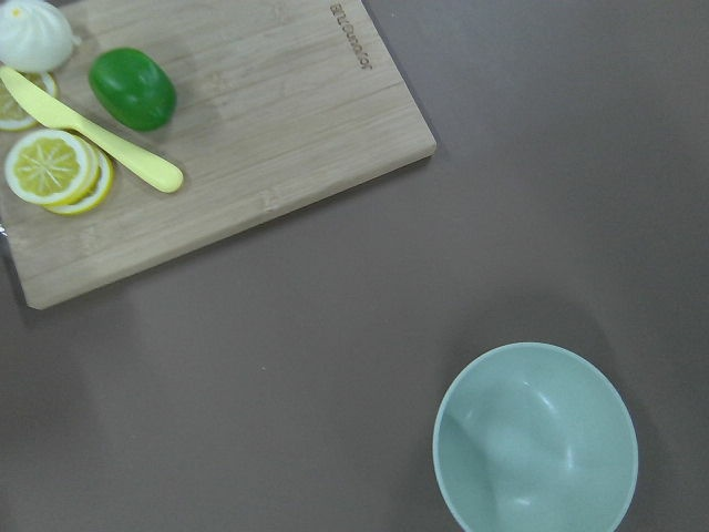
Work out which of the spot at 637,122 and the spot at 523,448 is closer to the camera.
spot at 523,448

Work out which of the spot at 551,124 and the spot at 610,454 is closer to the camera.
spot at 610,454

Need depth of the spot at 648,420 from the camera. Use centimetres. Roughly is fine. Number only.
40

